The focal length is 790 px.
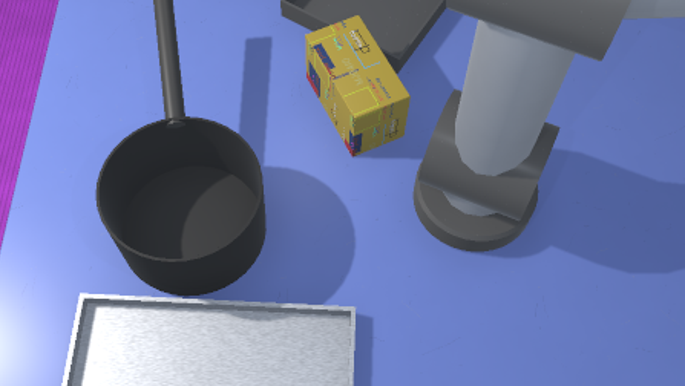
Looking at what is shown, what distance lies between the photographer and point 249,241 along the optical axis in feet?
2.662

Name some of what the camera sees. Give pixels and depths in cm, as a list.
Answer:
- box (356,85): 89.0 cm

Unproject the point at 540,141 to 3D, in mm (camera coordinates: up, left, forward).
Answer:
(49, -190, 778)

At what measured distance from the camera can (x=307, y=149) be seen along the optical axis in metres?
0.941

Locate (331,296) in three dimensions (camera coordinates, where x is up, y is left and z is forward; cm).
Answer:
(-11.2, 1.2, 85.0)

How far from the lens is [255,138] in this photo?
0.947 m

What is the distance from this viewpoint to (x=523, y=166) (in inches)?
30.41

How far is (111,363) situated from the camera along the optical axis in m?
0.803

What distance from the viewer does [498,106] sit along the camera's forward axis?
66.4 centimetres

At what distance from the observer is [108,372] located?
2.618 ft

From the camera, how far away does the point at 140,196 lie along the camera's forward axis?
900 millimetres
